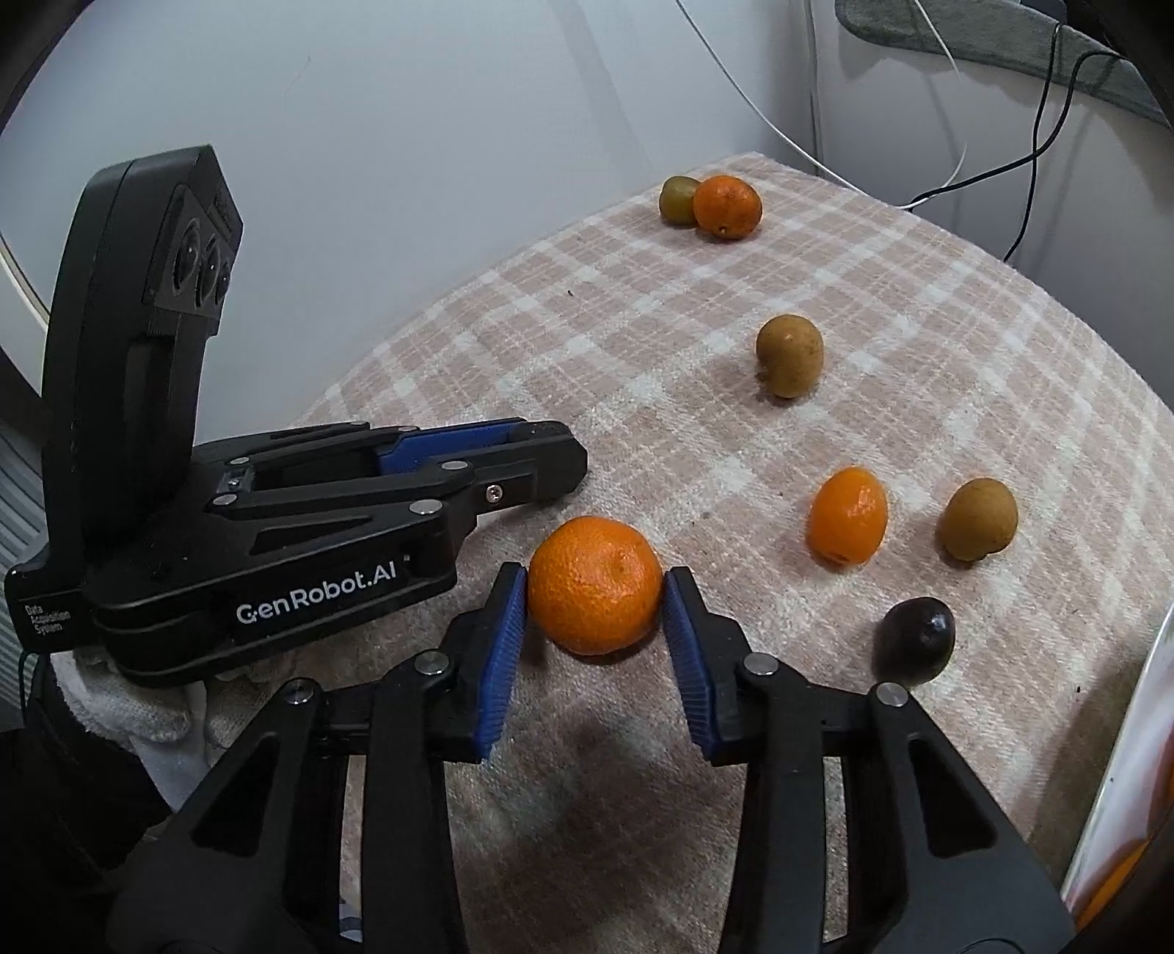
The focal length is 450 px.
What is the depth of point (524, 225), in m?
0.26
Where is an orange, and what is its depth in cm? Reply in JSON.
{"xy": [595, 615], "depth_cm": 10.7}
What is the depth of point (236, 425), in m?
0.22
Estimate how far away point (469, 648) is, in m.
0.08
